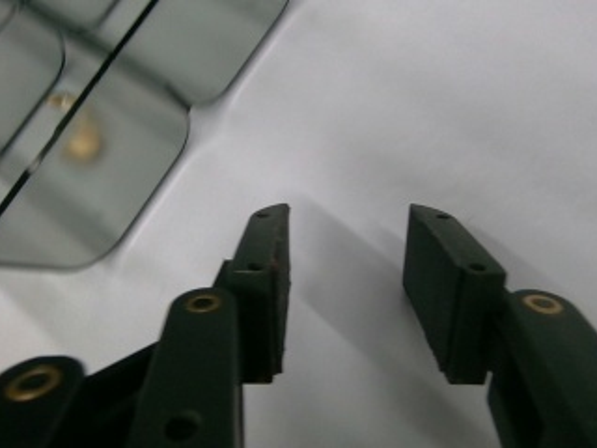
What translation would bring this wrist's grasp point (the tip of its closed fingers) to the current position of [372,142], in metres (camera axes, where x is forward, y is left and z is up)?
(0.009, -0.009, 0.031)

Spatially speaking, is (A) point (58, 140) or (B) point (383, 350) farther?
(A) point (58, 140)

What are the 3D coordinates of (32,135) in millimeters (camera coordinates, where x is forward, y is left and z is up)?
(146, 94, 31)

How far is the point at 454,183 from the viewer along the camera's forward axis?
0.114 metres

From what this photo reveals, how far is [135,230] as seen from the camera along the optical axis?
0.431ft

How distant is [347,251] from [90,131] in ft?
0.319

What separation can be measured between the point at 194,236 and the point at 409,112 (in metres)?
0.076

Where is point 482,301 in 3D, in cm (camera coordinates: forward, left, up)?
(6.6, -3.1, -1.3)

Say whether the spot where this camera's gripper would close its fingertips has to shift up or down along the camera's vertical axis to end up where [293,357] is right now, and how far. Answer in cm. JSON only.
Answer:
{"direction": "down", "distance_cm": 3.1}

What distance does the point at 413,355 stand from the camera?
108 mm

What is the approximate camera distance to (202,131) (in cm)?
13.3

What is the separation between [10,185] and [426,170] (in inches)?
5.50

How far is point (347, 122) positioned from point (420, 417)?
0.086m

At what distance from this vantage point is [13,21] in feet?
0.519

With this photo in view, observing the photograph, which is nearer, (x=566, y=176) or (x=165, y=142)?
(x=566, y=176)

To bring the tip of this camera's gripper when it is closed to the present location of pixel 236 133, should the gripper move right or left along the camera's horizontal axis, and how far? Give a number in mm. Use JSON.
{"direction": "left", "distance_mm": 33}

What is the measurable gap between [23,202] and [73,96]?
0.134 feet

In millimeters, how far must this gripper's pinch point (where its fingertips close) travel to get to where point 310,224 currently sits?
14

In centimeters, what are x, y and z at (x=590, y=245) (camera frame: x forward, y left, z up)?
(10.4, -7.8, -0.6)

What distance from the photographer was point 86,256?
0.435 feet

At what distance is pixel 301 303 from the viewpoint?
11.7cm

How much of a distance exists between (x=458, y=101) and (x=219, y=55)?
0.079 meters

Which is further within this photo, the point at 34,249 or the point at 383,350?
the point at 34,249

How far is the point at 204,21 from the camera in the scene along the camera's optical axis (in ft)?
0.463

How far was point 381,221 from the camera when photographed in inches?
4.59
